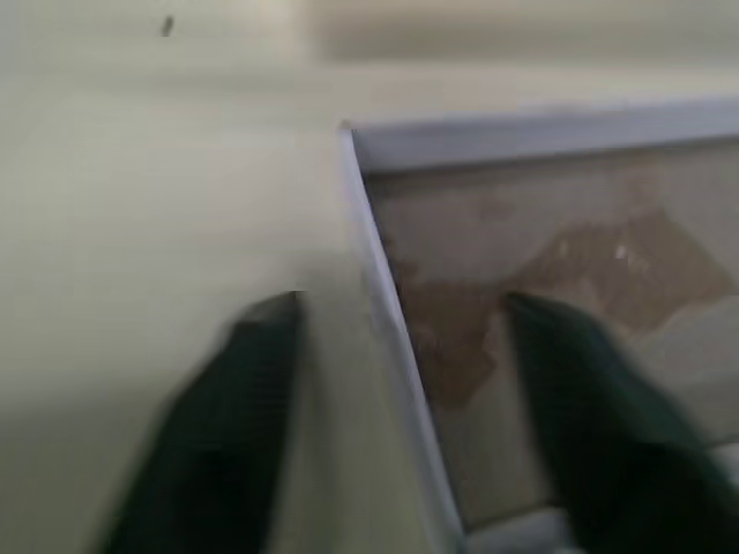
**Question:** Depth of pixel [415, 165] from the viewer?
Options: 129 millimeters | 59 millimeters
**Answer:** 129 millimeters

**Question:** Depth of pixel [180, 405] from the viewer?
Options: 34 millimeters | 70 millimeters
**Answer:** 70 millimeters

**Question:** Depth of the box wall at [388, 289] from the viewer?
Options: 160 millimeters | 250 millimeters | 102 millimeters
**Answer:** 102 millimeters

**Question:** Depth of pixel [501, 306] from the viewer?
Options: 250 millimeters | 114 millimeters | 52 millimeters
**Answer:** 114 millimeters

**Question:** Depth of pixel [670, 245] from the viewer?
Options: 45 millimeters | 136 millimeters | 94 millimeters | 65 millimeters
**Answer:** 136 millimeters

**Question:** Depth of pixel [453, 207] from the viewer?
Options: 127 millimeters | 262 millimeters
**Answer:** 127 millimeters

